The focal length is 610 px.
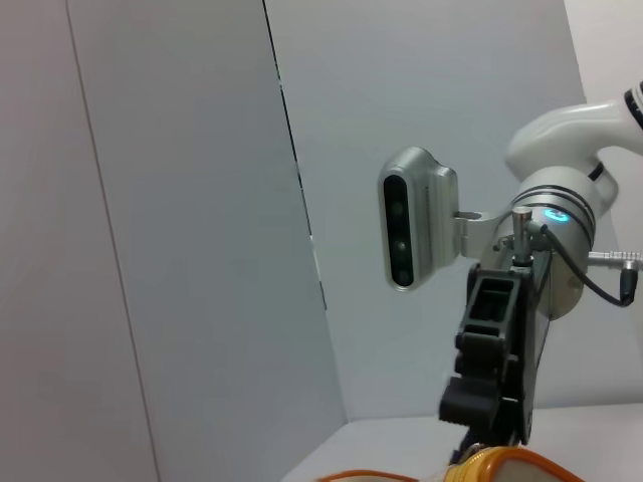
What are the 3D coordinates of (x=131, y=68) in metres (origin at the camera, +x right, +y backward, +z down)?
(-0.191, -0.642, -0.183)

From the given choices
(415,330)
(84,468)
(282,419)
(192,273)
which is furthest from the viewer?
(415,330)

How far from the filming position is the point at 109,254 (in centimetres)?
56.3

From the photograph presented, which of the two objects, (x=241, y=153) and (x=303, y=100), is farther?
(x=303, y=100)

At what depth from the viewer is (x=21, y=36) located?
0.525 metres

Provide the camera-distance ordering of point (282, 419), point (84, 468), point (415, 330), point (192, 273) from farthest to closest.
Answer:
1. point (415, 330)
2. point (282, 419)
3. point (192, 273)
4. point (84, 468)

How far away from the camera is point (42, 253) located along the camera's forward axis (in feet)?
1.642

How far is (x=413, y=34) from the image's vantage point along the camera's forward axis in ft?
2.803

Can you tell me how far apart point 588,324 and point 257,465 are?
0.442 meters

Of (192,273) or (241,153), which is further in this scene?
(241,153)

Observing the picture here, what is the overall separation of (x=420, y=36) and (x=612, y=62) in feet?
0.830

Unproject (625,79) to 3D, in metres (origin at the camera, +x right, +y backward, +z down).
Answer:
(0.406, -0.809, -0.215)

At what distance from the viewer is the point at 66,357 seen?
0.501 metres

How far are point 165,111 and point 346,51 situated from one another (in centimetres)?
33.2

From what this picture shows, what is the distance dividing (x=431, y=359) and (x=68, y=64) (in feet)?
1.927

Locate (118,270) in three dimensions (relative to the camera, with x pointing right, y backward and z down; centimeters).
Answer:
(-18.3, -57.1, 2.5)

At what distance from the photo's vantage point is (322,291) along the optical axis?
927 mm

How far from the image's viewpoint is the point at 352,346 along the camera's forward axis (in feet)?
2.985

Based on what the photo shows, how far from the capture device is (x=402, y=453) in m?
0.735

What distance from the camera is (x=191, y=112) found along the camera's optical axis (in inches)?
28.35

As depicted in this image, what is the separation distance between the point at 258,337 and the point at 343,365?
21.0 centimetres

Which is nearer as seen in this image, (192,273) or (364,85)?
(192,273)

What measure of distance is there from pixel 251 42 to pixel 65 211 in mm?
460
